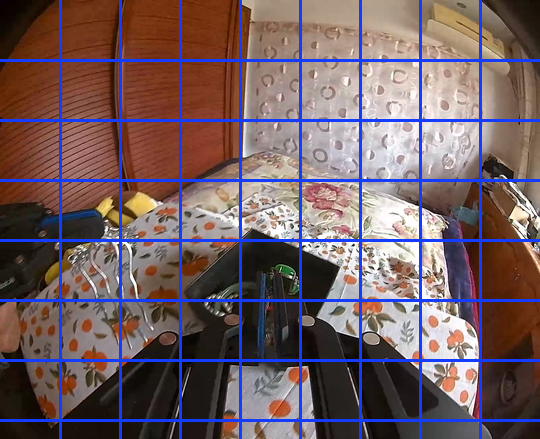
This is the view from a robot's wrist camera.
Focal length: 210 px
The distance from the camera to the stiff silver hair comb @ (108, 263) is 10.8 inches.
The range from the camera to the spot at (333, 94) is 60.7 inches.
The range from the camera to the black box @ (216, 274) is 9.2 inches.
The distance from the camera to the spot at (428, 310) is 9.0 inches.
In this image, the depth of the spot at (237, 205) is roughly 35.6 inches.
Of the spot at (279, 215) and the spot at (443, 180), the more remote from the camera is the spot at (443, 180).
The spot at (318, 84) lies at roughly 61.1 inches from the camera.
